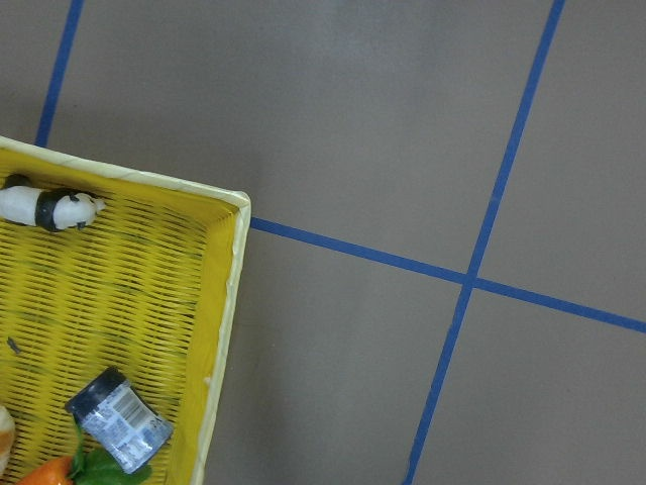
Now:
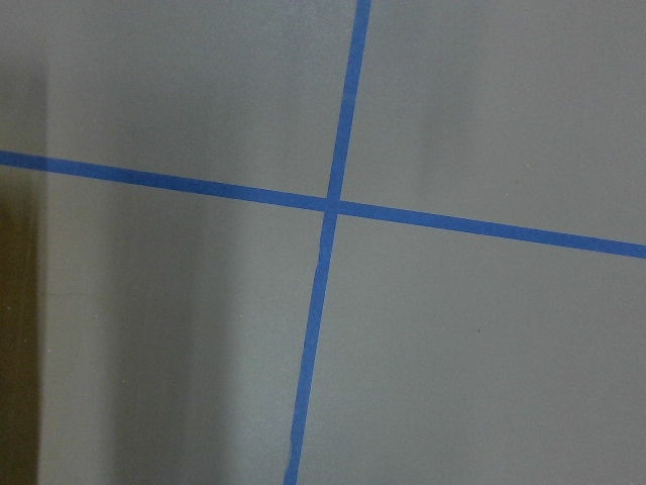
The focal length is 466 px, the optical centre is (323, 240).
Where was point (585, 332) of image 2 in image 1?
[618, 367]
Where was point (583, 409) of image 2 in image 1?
[609, 427]
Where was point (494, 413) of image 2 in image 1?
[539, 426]
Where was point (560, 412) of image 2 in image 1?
[591, 429]
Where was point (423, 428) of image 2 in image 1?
[482, 434]
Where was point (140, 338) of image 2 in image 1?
[264, 347]
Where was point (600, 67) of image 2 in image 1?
out of view
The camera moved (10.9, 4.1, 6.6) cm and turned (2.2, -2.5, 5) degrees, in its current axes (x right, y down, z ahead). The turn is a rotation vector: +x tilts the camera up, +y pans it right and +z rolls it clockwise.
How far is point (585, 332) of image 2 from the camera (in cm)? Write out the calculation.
Same point in image 1: (618, 367)
Lens distortion: small
With the camera's turn undone = (618, 367) rotated by (-2.2, 2.5, -5) degrees = (662, 362)
Disparity in x = 662 - 585 = 77 px
Pixels from centre = 662 - 323 = 339 px
Depth = (focal length × move right - pixels from centre × move ahead) / disparity = (466 × 10.9 - 339 × 6.6) / 77 = (5079.4 - 2237.4) / 77 = 2842 / 77 = 36.9 cm
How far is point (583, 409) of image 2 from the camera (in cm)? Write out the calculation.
Same point in image 1: (609, 427)
Lens distortion: small
With the camera's turn undone = (609, 427) rotated by (-2.2, 2.5, -5) degrees = (659, 426)
Disparity in x = 659 - 583 = 76 px
Pixels from centre = 659 - 323 = 336 px
Depth = (focal length × move right - pixels from centre × move ahead) / disparity = (466 × 10.9 - 336 × 6.6) / 76 = (5079.4 - 2217.6) / 76 = 2861.8 / 76 = 37.7 cm
